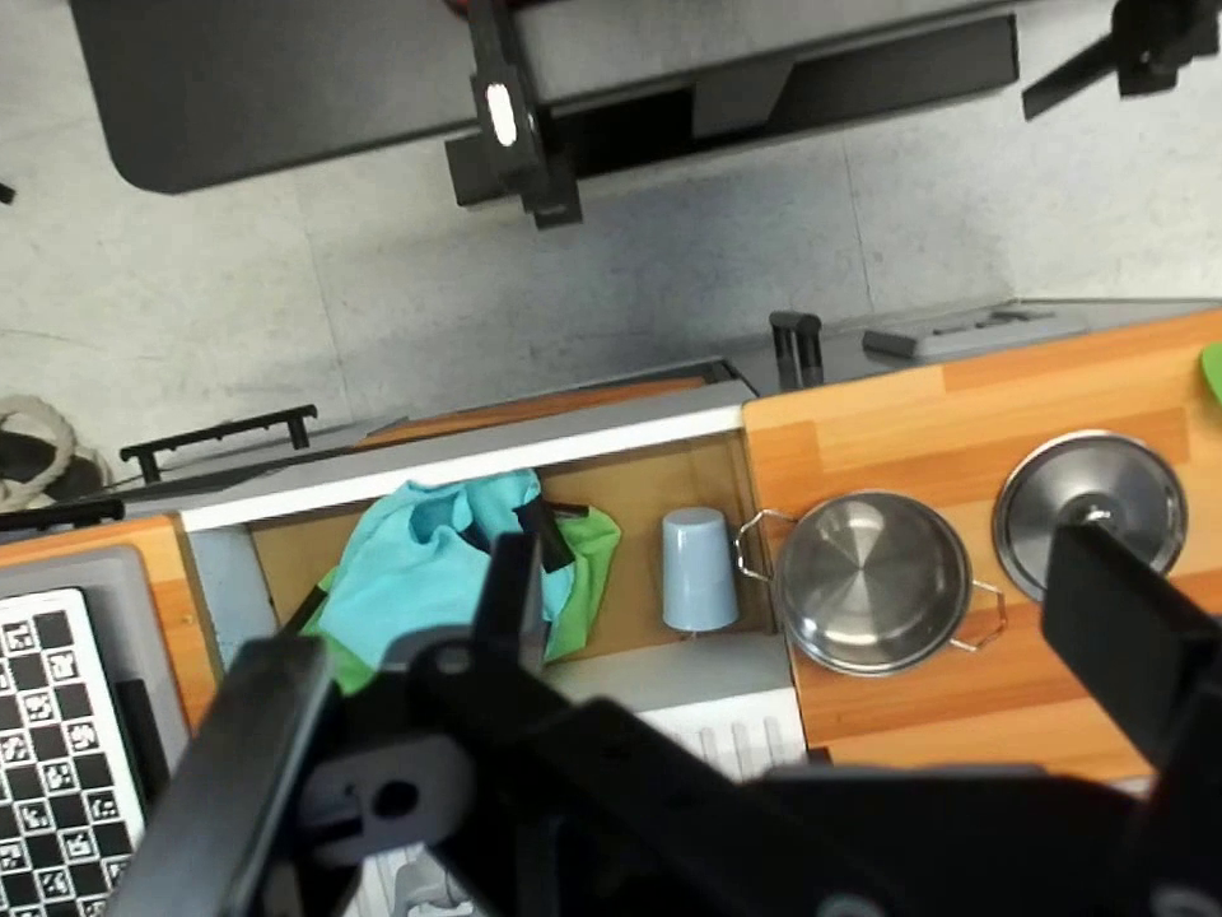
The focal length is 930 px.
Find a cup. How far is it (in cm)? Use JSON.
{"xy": [699, 587], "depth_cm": 56.4}
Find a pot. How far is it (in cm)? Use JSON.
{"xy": [875, 583], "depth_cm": 49.3}
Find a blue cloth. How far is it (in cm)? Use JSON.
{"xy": [411, 571], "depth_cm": 57.7}
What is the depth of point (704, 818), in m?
0.08
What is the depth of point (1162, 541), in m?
0.48
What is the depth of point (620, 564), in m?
0.60
